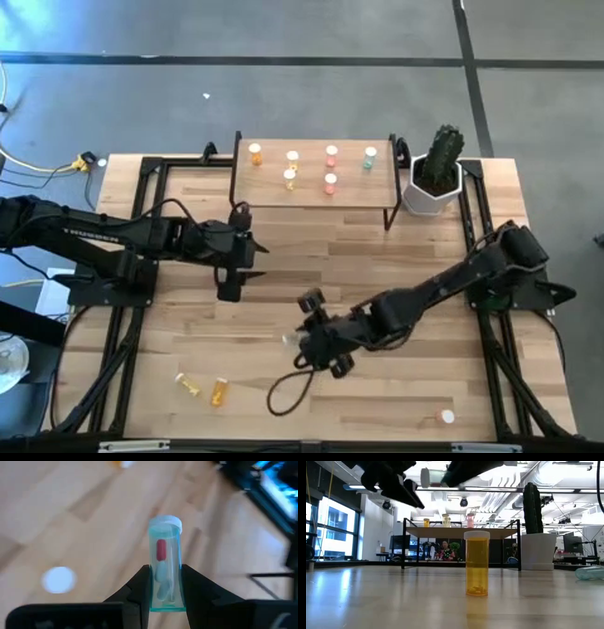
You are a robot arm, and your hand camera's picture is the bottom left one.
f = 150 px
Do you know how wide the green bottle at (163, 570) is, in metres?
0.021 m
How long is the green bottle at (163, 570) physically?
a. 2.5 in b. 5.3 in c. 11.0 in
a
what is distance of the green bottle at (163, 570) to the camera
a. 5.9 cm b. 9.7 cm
b
